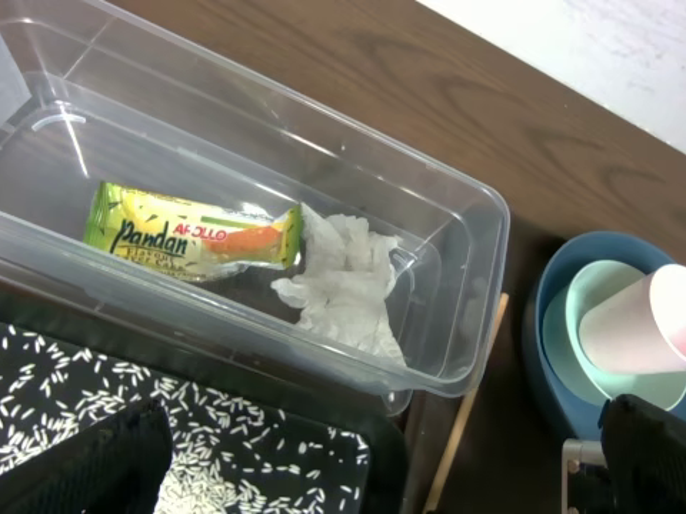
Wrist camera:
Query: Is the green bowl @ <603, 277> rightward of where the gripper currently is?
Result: yes
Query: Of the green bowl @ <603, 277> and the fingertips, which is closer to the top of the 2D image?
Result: The green bowl @ <603, 277> is nearer the top of the 2D image than the fingertips.
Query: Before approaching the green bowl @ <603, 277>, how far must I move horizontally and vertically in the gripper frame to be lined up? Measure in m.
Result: Move 0.175 metres to the right and 0.104 metres down.
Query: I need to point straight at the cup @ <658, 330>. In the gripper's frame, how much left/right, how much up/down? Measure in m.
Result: The sideways and vertical offset from the gripper's axis to the cup @ <658, 330> is 0.182 metres to the right and 0.106 metres down.
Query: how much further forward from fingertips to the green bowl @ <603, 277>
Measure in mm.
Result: Approximately 254 millimetres.
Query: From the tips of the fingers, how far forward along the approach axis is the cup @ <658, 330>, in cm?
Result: Looks like 18.3 centimetres.
